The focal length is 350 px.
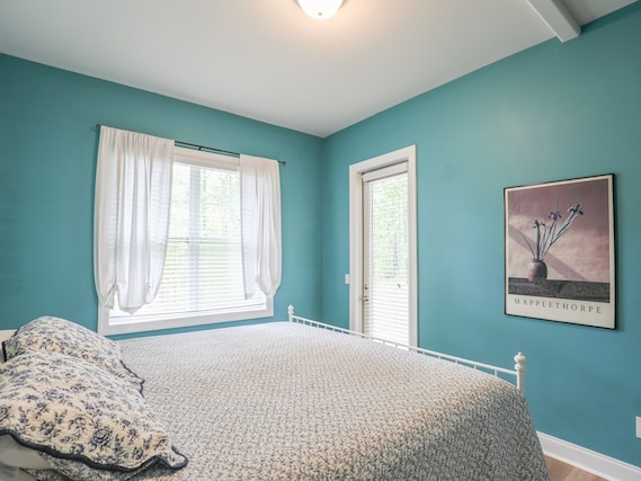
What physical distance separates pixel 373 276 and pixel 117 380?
2.66 metres

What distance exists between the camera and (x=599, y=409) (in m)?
2.00

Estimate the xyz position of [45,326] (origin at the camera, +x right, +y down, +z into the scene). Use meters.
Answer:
(-1.08, 0.34, 1.39)

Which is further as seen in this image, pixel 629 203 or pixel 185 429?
pixel 629 203

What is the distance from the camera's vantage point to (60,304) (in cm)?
258

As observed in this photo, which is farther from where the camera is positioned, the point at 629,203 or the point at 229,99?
the point at 229,99

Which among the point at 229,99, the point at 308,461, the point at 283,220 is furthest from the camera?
the point at 283,220

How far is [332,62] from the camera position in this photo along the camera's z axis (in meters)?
2.51

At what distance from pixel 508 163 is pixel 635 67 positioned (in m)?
0.79

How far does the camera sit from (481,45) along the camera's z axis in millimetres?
2295

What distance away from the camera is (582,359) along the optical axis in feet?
6.76

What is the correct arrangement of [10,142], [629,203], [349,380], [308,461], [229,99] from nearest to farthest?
[308,461]
[349,380]
[629,203]
[10,142]
[229,99]

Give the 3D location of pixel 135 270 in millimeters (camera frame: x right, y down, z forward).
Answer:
(-1456, 240, 2781)

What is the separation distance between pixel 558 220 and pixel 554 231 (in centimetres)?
7

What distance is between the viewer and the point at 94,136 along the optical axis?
2737 millimetres

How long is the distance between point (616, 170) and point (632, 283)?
2.07 ft

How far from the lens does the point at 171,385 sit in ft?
4.87

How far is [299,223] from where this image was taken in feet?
12.7

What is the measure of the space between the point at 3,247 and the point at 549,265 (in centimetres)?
359

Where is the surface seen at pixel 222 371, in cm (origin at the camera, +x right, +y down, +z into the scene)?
(-47, 63, 169)

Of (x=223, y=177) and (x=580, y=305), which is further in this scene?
(x=223, y=177)

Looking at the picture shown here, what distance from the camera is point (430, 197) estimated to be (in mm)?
2919

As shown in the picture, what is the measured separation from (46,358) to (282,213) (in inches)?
111
